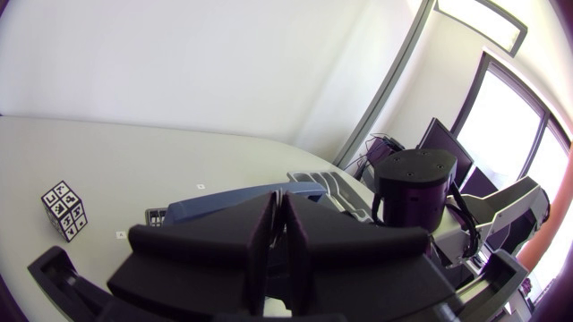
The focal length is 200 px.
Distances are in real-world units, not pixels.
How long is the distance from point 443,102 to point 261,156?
207.8cm

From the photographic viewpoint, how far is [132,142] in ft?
1.447

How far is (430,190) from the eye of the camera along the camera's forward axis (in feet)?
0.383

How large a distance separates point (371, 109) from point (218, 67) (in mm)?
734

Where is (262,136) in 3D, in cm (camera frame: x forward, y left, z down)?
(91.5, 6.9, -4.4)

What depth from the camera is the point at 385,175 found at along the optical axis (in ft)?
0.439

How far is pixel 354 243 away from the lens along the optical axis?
0.041 m

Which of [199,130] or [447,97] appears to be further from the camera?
[447,97]

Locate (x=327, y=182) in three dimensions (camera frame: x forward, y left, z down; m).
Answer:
(0.669, -0.167, 0.125)

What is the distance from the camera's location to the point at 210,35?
51.6 cm

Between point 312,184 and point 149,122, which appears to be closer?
point 312,184

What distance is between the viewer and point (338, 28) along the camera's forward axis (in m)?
0.782

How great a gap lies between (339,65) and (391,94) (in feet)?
0.983

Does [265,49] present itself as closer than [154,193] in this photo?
No

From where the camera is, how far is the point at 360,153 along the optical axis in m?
1.541

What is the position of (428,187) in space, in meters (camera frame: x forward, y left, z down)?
(0.115, -0.109, 0.030)

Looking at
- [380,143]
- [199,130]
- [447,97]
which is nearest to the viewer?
[199,130]

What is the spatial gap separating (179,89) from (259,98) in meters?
0.318

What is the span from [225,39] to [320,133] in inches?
31.80

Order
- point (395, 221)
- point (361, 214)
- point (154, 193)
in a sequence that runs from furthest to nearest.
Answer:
point (361, 214) → point (154, 193) → point (395, 221)

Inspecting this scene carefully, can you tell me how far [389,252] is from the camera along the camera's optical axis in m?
0.040

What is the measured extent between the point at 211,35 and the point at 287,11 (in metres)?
0.287

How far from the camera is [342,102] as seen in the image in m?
1.139
